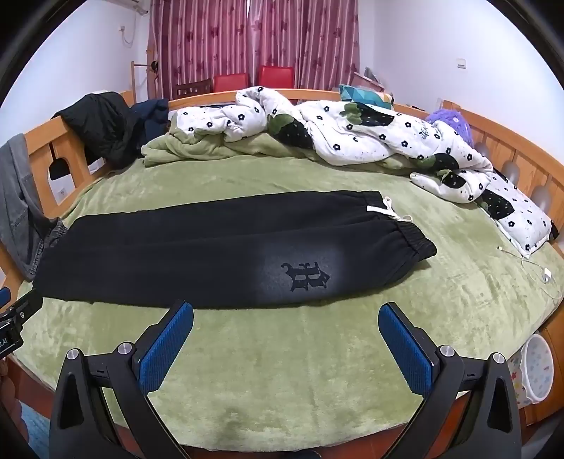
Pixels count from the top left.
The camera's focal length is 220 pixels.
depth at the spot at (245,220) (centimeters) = 47.0
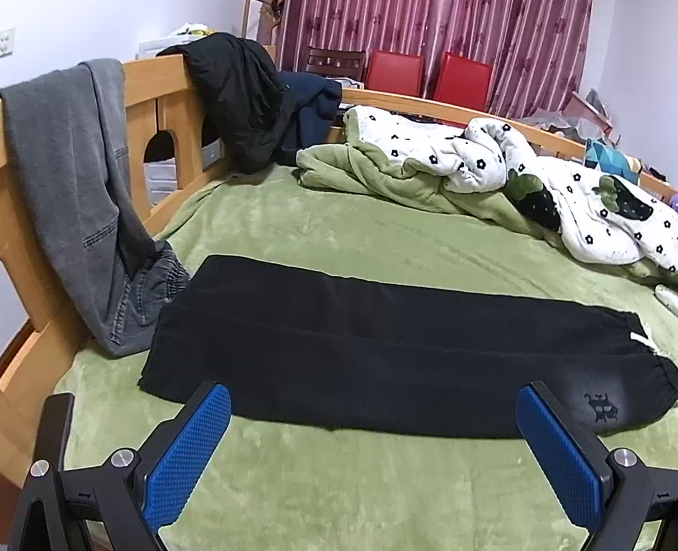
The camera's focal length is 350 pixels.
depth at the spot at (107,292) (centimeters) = 44.8
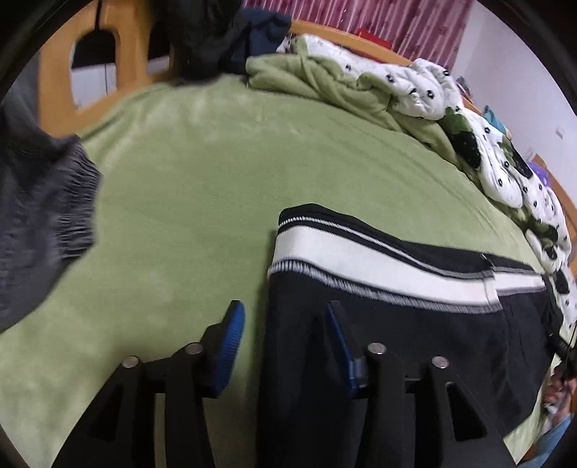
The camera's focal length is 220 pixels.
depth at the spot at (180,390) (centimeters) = 5.0
